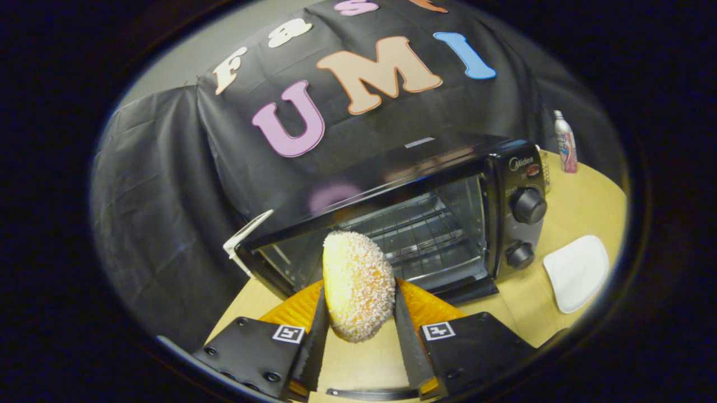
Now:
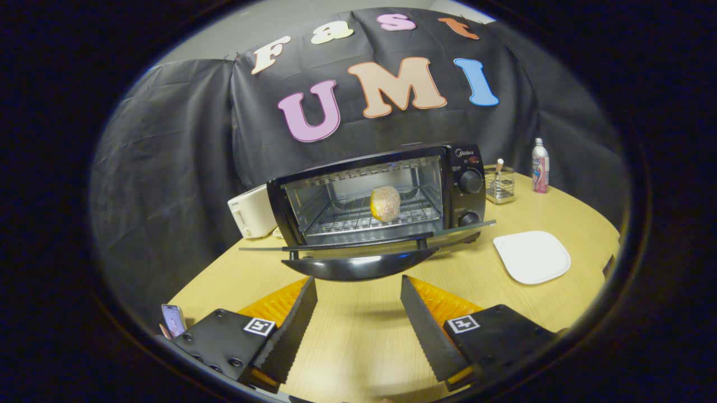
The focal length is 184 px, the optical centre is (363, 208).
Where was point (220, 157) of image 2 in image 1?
[209, 190]
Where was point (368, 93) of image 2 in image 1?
[348, 87]
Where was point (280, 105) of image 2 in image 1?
[254, 121]
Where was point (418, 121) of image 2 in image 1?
[414, 107]
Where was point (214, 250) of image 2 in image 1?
[231, 288]
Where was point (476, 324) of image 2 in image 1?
on the gripper
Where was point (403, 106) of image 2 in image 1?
[394, 93]
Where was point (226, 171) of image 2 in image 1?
[219, 205]
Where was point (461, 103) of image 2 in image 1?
[458, 80]
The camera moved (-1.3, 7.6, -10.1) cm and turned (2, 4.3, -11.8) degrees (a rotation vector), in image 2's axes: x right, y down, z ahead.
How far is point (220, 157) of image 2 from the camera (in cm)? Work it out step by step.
In image 1: (209, 190)
Lens distortion: too large to triangulate
Depth by eye ≈ 70.2 cm
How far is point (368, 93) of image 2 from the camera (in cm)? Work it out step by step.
In image 1: (348, 87)
Lens distortion: too large to triangulate
Depth by eye ≈ 60.0 cm
